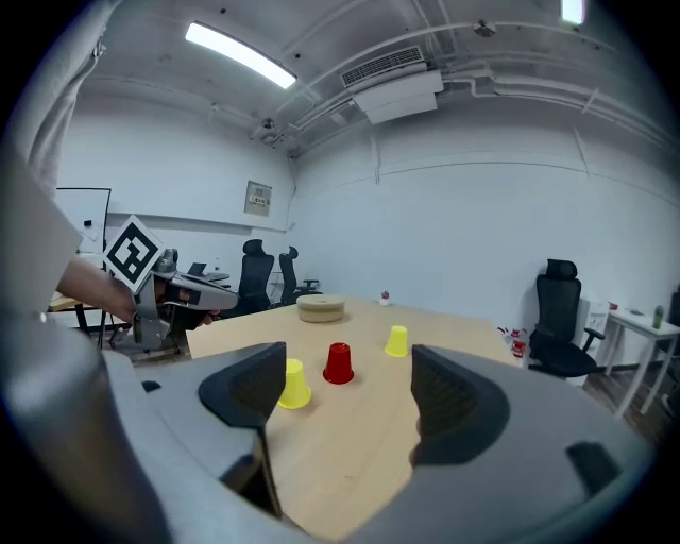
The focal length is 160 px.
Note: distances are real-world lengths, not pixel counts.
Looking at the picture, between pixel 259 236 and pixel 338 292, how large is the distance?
1.666 m

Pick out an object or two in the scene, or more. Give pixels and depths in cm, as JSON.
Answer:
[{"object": "red cup", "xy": [337, 362], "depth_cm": 31.6}, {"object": "yellow cup", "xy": [294, 383], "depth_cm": 24.1}]

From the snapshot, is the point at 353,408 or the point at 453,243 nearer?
the point at 353,408

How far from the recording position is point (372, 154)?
1.920m

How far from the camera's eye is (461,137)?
1263 mm

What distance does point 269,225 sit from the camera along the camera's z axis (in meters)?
2.626

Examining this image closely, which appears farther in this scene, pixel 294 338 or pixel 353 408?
pixel 294 338

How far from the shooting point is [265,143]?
2280 millimetres

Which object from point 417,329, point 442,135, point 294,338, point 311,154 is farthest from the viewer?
point 311,154

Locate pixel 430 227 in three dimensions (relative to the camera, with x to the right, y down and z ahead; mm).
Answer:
(911, -441, 1564)

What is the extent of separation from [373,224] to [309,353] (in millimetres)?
1793

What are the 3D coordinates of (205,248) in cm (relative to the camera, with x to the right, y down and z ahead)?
(-203.6, -30.8, 188.7)

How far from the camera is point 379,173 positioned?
1.891 meters

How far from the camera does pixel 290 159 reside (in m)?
2.753

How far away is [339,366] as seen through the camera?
1.035 feet

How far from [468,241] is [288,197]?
9.776ft

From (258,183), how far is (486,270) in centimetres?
338.4

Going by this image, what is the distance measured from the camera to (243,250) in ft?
5.827
